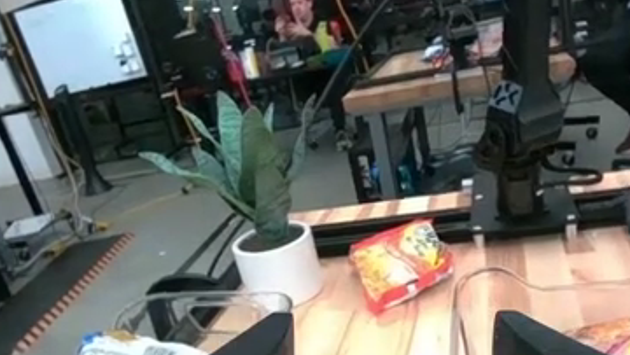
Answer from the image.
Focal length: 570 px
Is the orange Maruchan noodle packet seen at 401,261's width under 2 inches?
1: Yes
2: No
2

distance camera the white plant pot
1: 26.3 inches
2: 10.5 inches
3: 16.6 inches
1

